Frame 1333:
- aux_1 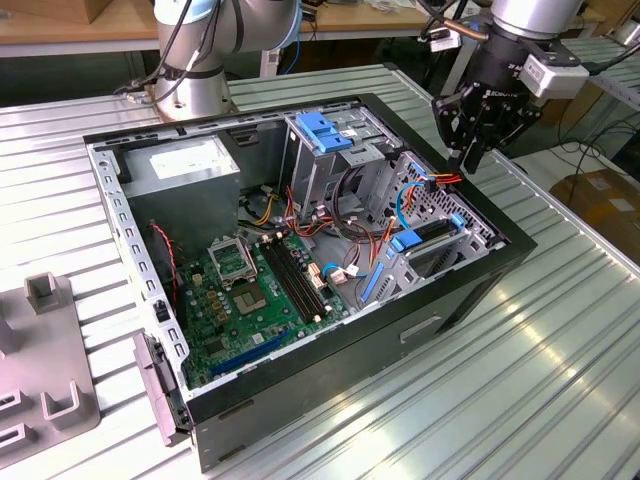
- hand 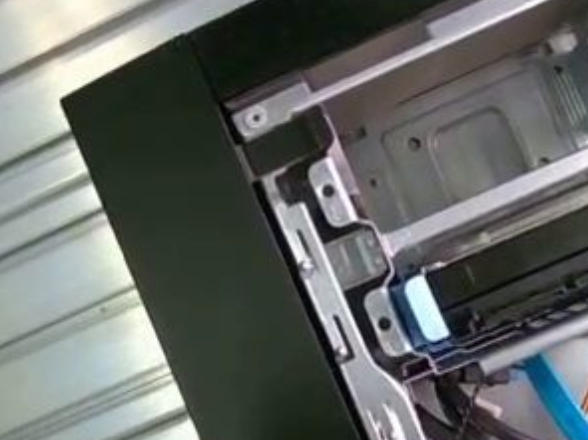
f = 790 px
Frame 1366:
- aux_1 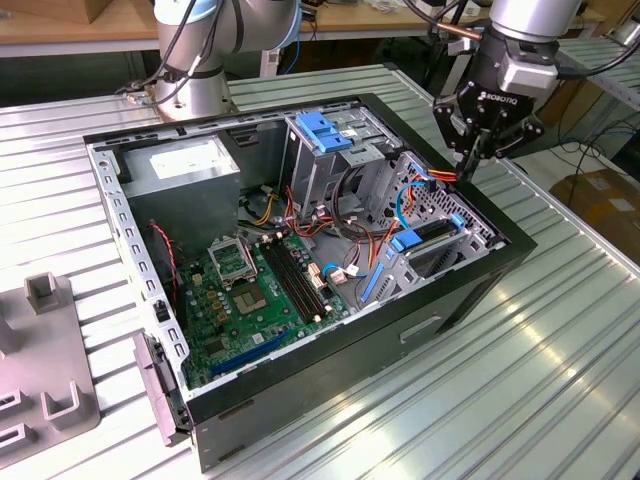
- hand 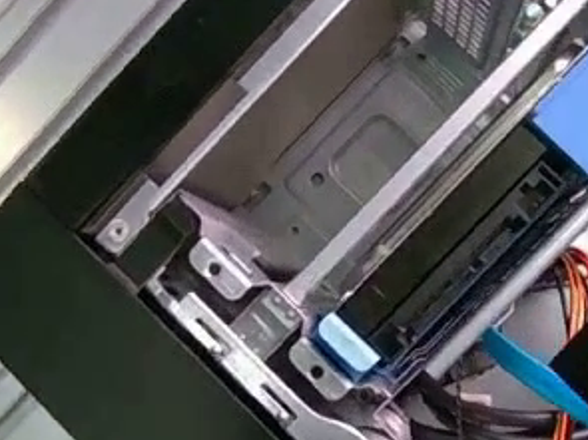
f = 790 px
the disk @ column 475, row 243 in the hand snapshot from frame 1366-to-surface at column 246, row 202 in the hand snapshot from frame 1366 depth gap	158 millimetres.
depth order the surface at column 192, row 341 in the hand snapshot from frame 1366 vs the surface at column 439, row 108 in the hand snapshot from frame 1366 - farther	The surface at column 439, row 108 in the hand snapshot from frame 1366.
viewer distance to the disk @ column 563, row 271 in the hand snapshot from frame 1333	194 millimetres.
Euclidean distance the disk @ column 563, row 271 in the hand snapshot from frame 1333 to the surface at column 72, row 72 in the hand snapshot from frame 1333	269 millimetres.
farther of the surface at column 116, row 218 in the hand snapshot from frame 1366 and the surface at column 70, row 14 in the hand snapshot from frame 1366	The surface at column 70, row 14 in the hand snapshot from frame 1366.
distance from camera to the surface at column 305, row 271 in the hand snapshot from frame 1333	188 millimetres.
